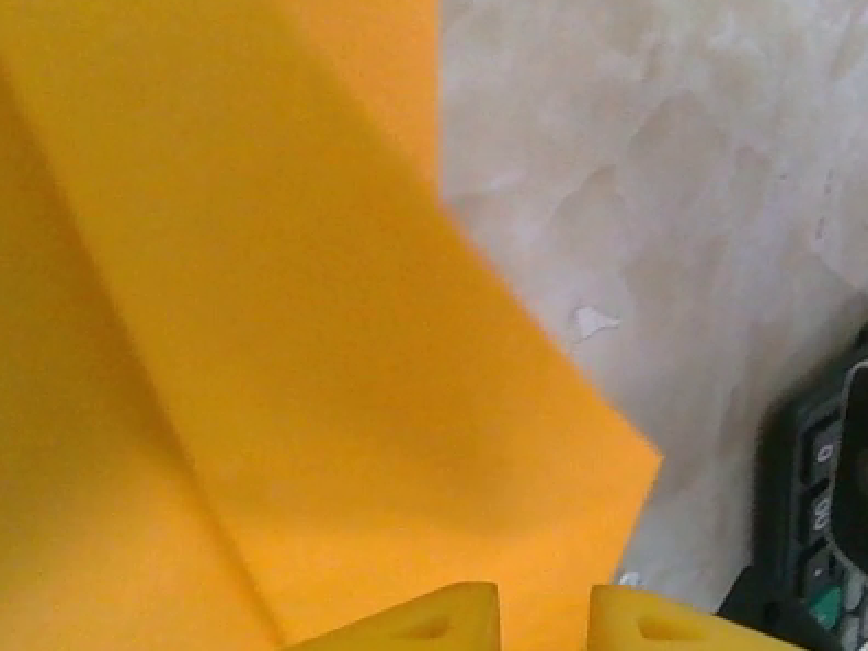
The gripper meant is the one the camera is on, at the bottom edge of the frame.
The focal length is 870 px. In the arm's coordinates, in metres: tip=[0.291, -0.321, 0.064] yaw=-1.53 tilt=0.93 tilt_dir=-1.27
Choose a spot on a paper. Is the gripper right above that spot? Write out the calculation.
Paper: pixel (180, 327)
Spot straight below the gripper: (317, 520)
Error right in the picture ~ -0.015 m
Error up in the picture ~ 0.029 m
Picture right, in the arm's axes = (cos(yaw), sin(yaw)) = (cos(-1.53), sin(-1.53)) = (0.041, -0.999)
Picture up, in the arm's axes = (-sin(yaw), cos(yaw)) = (0.999, 0.041)
Move = error right * picture right + error up * picture up = -0.015 * (0.041, -0.999) + 0.029 * (0.999, 0.041) = (0.028, 0.016) m
Target = tip + move = (0.291, -0.321) + (0.028, 0.016) = (0.319, -0.305) m
Distance to move = sqrt(0.028**2 + 0.016**2) = 0.032 m
Lined up (within 0.02 m)? 0.032 >= 0.02, so no
